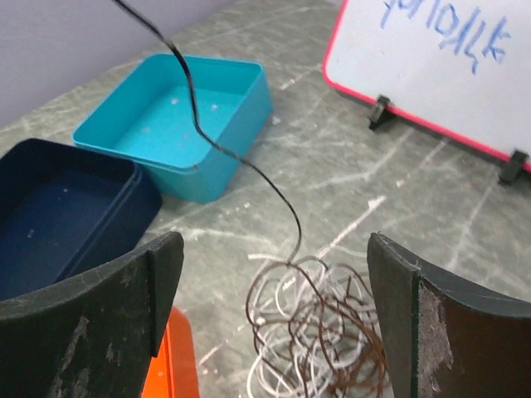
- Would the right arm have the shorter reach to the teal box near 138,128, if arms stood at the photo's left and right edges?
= no
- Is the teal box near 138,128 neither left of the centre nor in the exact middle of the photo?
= no
